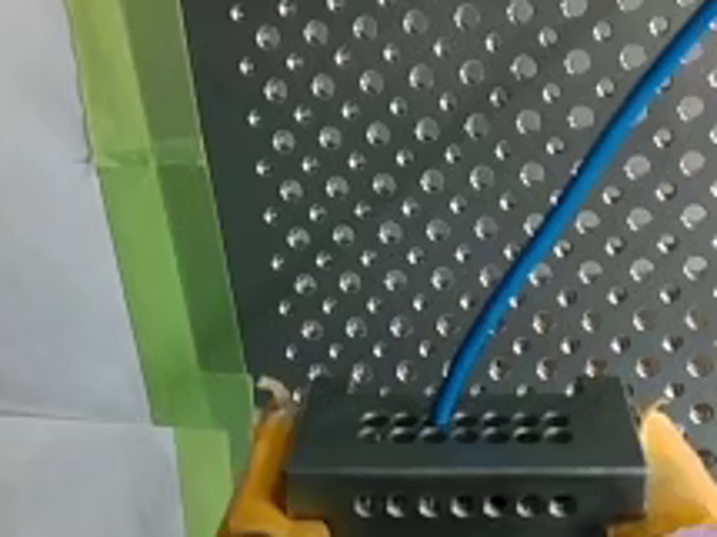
How much distance separates the camera from the surface at x=265, y=248? Answer: 42.7 centimeters.
Work out how far the surface at x=288, y=58 is from the camera's viewpoint. Answer: 40.3 centimeters.
Estimate the distance from the camera to the surface at x=301, y=295. Answer: 42.8 centimeters.
Determine whether the surface at x=71, y=45 is positioned at a distance of less than 90 centimeters from the camera. Answer: Yes.
Tell me the distance from the viewpoint to the surface at x=591, y=355. Answer: 39.7 centimeters.
